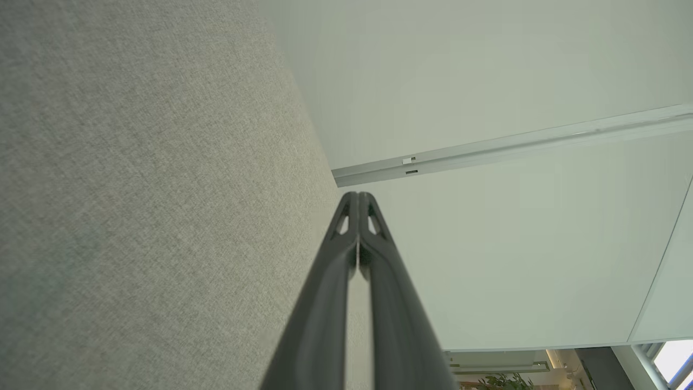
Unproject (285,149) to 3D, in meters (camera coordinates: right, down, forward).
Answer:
(-0.069, -0.041, 0.298)

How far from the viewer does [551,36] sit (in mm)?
535

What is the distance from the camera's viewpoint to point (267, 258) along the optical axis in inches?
9.26

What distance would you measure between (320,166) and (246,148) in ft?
0.573

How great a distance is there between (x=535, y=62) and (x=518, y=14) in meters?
0.109

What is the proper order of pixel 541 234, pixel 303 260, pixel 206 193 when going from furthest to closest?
pixel 541 234 > pixel 303 260 > pixel 206 193

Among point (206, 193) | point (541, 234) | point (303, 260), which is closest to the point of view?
point (206, 193)

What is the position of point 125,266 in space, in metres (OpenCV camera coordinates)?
(-0.113, 0.041, 0.130)

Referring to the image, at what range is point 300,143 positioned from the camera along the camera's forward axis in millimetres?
342

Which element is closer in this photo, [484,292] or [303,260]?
[303,260]

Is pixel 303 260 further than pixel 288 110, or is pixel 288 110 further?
pixel 288 110

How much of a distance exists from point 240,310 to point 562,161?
2.701ft

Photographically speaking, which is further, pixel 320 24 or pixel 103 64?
pixel 320 24

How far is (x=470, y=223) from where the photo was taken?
836 mm

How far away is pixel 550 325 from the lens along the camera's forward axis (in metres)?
1.020

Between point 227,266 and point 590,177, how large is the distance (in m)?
0.898

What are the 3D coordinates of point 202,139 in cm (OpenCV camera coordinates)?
(-10.3, -3.3, 18.6)

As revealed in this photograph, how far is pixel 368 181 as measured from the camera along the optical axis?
31.85 inches

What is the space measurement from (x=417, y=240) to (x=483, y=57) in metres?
0.579

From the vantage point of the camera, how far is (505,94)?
61.5cm

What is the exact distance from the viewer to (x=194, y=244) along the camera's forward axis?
0.169 m

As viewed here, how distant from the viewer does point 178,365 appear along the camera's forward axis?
14.8cm

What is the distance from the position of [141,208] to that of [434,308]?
3.814 feet
